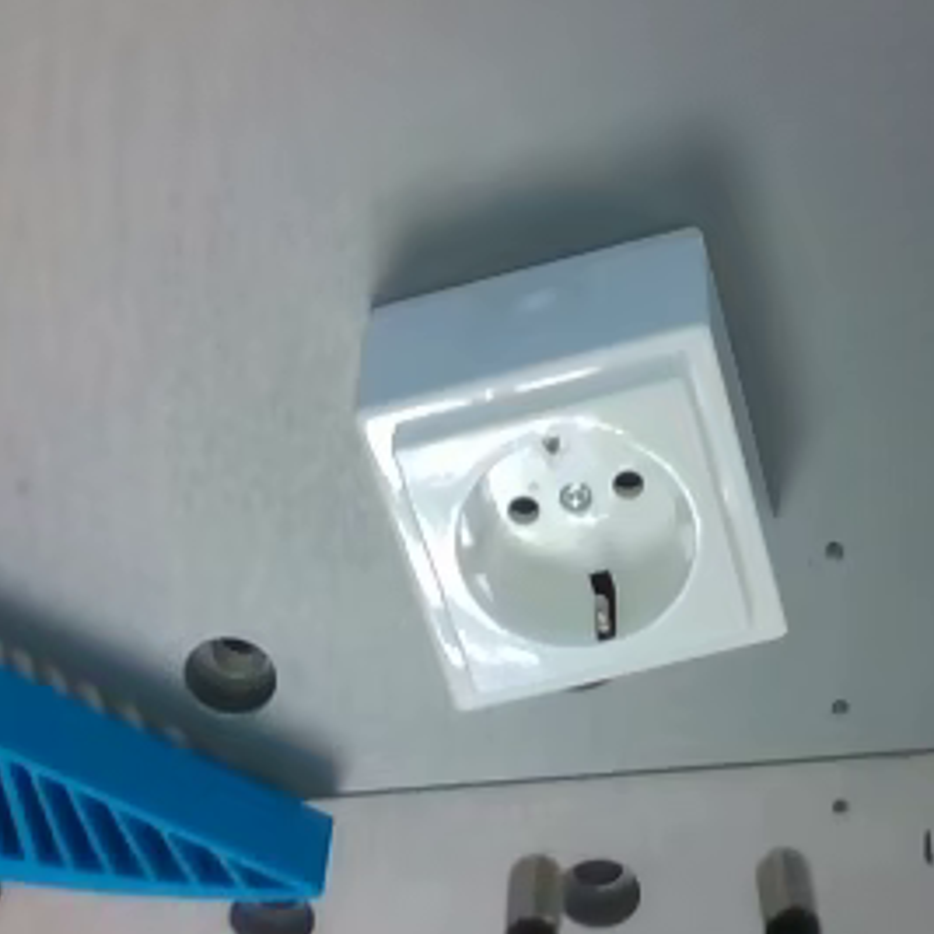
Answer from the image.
will need to grip the white socket, how wide is it
[cm]

6.0 centimeters.

From this vantage point, how far off is the white socket in cm?

34.4 centimeters.

